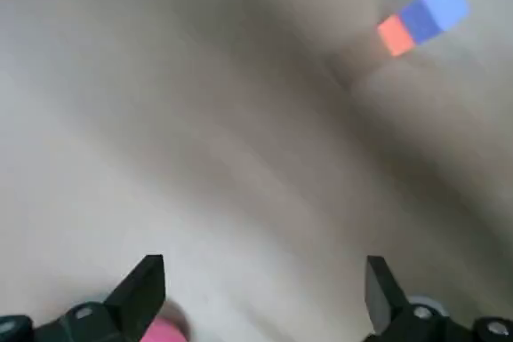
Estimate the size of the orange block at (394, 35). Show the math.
Real span ≈ 6.0 cm
Edge pixels: (386, 21), (405, 52)
Apparent span = √((405 - 386)² + (52 - 21)²) = 36 px
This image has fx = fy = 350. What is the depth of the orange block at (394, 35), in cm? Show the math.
Distance from the camera = focal length × real span / apparent span = 350 × 6.0 / 36 = 58.3 cm
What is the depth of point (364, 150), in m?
0.576
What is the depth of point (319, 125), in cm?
55.8
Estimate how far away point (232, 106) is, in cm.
52.3
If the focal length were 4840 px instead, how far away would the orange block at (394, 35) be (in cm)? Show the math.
Distance from the camera = focal length × real span / apparent span = 4840 × 6.0 / 36 = 806.7 cm
